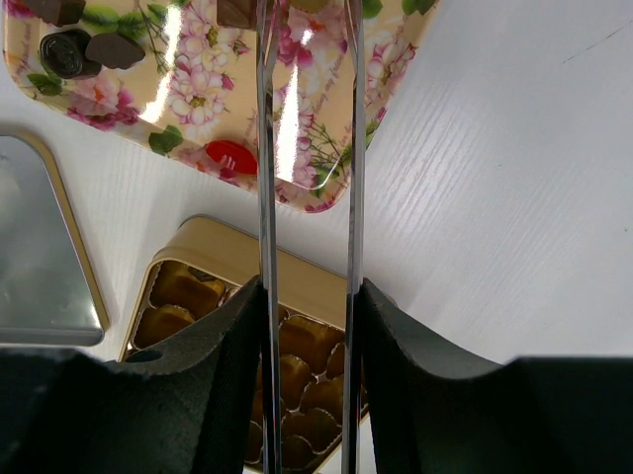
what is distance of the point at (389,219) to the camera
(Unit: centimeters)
26.9 centimeters
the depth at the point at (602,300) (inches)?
11.4 inches
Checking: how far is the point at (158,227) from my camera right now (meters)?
0.285 meters
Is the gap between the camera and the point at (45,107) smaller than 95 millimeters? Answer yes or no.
no
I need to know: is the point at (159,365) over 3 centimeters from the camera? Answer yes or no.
yes
